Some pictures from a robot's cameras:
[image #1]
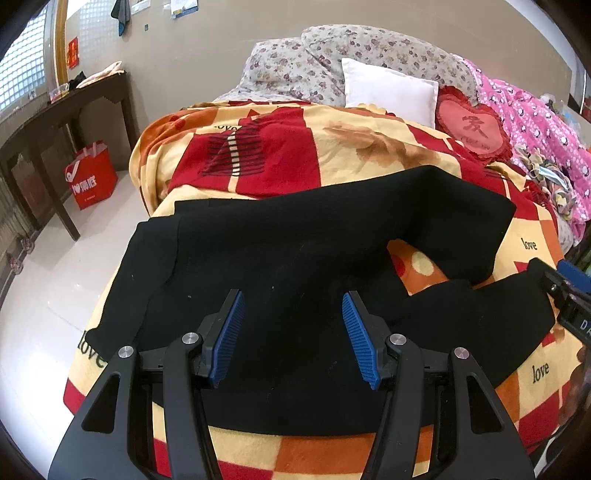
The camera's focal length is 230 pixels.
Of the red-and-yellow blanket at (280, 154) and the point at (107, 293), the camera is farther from the red-and-yellow blanket at (280, 154).
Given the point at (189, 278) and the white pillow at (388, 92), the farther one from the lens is the white pillow at (388, 92).
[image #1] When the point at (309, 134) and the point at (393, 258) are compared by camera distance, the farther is the point at (309, 134).
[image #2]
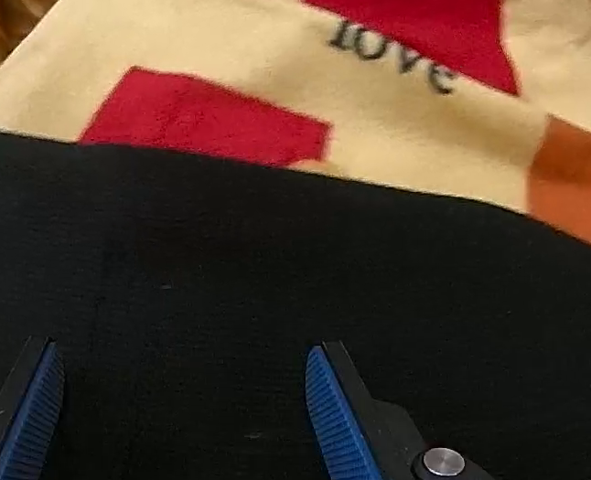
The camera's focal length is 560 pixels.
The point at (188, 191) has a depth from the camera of 154mm.
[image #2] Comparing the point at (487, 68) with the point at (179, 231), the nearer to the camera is the point at (179, 231).
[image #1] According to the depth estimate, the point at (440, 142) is 446mm from the camera.
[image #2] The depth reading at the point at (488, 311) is 156mm.
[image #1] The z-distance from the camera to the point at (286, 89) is 774mm.
